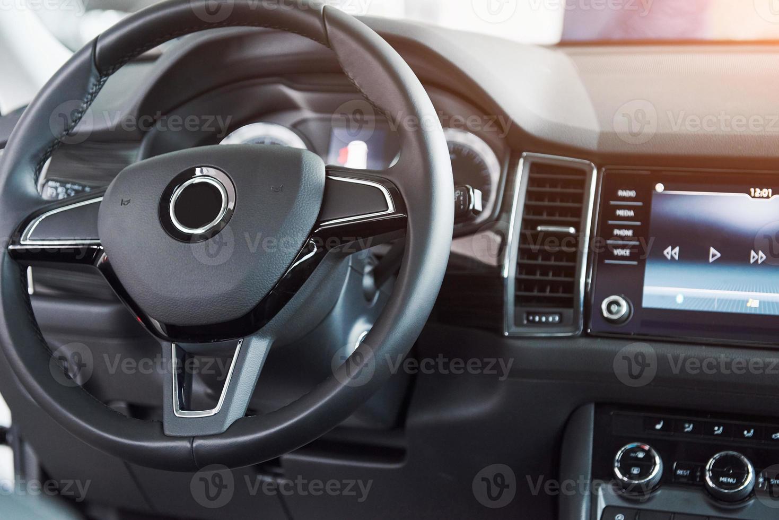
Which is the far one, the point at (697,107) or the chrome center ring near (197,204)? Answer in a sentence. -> When the point at (697,107) and the chrome center ring near (197,204) are compared by camera distance, the farther is the point at (697,107).
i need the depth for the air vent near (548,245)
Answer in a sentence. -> Judging by eye, the air vent near (548,245) is 1.023 m from the camera.
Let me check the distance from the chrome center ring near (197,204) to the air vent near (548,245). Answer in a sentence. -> The segment joining the chrome center ring near (197,204) and the air vent near (548,245) has a length of 0.340 m.
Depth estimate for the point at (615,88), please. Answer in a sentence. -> From where the picture was taken, the point at (615,88) is about 1.050 m away.
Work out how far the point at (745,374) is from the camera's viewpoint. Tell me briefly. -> The point at (745,374) sits 0.978 m from the camera.
